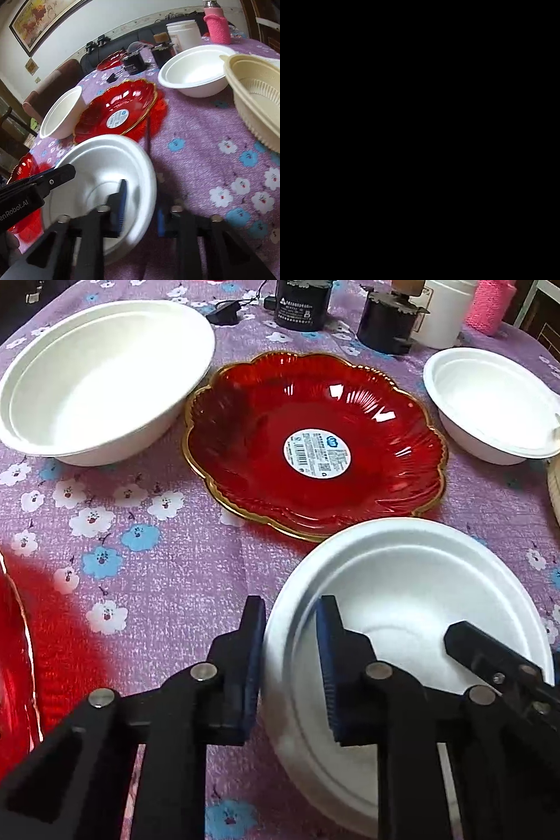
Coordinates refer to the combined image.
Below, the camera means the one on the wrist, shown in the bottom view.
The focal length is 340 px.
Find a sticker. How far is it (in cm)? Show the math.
Position in the image: (314, 443)
Endpoints: (284, 454), (350, 454)
Span in the image = 350 - 284 = 66 px
True span: about 4.5 cm
Depth = focal length * true span / span in the image = 340 * 4.5 / 66 = 23.2 cm
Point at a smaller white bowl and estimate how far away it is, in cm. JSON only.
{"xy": [490, 405], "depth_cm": 26.3}
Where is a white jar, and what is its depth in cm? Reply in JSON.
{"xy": [444, 298], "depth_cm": 29.3}
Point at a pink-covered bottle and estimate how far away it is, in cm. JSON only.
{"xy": [494, 294], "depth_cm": 36.7}
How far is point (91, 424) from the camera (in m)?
0.20
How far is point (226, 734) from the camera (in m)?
0.07
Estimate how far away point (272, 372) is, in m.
0.23
